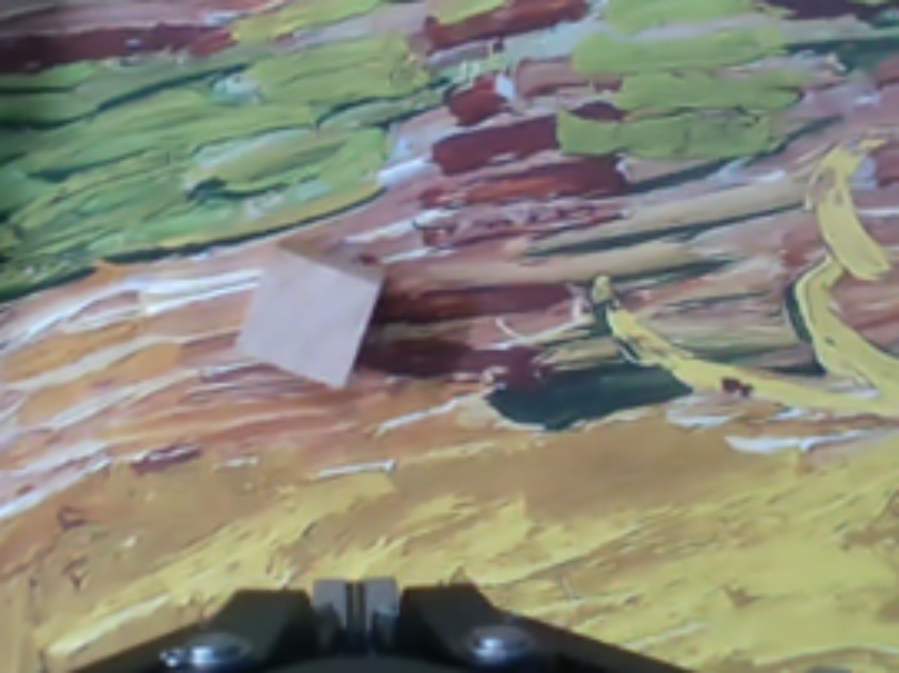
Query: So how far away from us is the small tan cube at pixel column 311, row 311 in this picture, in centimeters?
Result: approx. 39.3 cm
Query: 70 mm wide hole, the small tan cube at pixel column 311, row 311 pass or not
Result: yes
